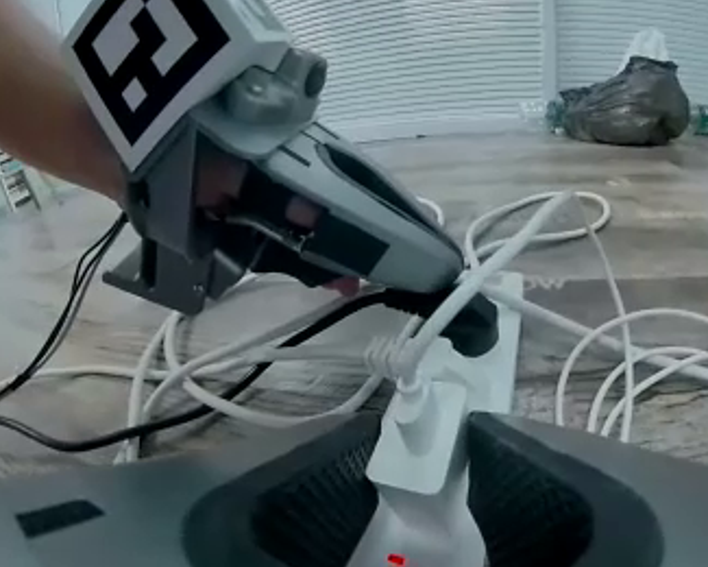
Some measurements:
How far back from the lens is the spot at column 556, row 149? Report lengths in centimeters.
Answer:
I'd say 59cm.
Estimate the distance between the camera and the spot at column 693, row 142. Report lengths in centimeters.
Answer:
I'd estimate 51cm.
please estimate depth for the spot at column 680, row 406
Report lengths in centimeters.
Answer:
Roughly 12cm from the viewpoint.
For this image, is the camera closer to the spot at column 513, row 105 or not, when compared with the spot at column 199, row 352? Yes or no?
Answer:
no
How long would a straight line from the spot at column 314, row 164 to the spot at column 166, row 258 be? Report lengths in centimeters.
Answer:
Straight line: 9cm.
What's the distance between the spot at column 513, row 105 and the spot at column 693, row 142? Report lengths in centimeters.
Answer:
They're about 53cm apart.
